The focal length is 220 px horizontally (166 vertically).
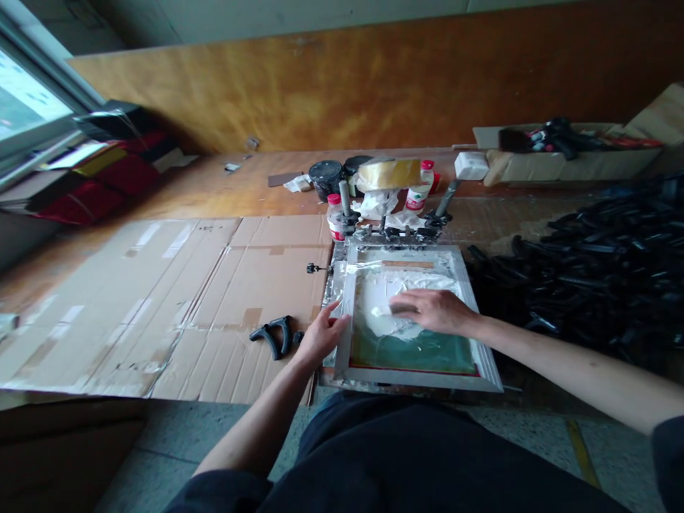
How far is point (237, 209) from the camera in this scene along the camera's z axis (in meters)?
0.924

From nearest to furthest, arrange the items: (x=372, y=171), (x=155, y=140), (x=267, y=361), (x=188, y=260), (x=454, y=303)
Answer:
(x=454, y=303)
(x=372, y=171)
(x=267, y=361)
(x=188, y=260)
(x=155, y=140)

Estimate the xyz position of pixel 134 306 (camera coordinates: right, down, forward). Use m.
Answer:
(-0.596, 0.191, 0.650)

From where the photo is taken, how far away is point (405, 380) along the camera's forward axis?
1.165 ft

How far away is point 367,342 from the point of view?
15.97 inches

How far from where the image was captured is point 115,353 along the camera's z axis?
56.1cm

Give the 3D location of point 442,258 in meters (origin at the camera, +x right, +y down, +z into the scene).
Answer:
(0.234, 0.007, 0.514)

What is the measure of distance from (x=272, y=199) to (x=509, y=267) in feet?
2.905

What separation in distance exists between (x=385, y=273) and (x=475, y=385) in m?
0.283

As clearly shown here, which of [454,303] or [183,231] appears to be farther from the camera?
[183,231]

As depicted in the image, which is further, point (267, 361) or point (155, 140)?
point (155, 140)

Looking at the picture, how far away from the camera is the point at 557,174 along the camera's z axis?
69.0cm

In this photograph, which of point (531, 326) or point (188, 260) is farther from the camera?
point (188, 260)

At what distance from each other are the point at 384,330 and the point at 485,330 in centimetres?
17.7

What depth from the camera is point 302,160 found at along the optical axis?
118.3cm

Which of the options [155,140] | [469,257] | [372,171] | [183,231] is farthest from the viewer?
[155,140]

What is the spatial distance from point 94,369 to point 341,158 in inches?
54.48

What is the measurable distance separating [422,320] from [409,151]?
1.177 m

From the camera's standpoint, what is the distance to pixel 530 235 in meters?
0.683

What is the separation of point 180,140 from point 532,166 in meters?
1.643

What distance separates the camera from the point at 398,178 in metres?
0.350

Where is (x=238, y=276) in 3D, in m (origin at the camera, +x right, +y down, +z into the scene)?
(-0.309, 0.080, 0.671)

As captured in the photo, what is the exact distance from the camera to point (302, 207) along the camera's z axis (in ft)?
2.888
